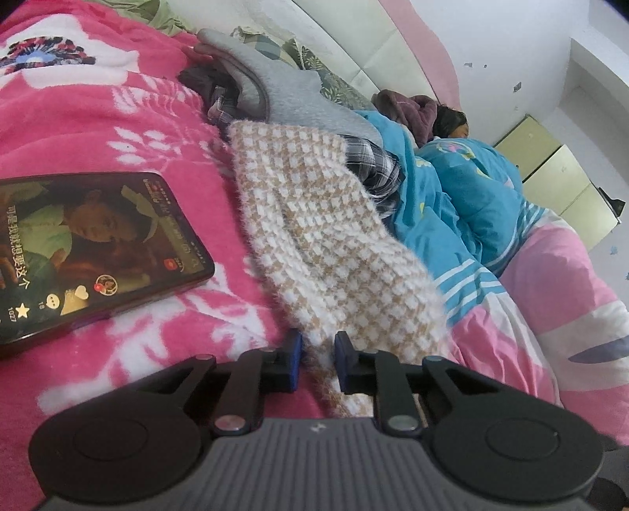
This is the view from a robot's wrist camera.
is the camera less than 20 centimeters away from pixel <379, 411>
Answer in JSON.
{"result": true}
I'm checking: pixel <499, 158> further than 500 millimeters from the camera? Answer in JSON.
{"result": true}
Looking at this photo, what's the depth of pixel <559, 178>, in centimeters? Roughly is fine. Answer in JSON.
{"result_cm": 150}
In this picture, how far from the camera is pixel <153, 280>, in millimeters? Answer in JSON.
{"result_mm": 110}
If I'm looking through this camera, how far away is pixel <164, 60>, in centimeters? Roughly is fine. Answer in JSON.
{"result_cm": 25}
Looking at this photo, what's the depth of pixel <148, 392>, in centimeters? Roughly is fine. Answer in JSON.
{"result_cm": 7}
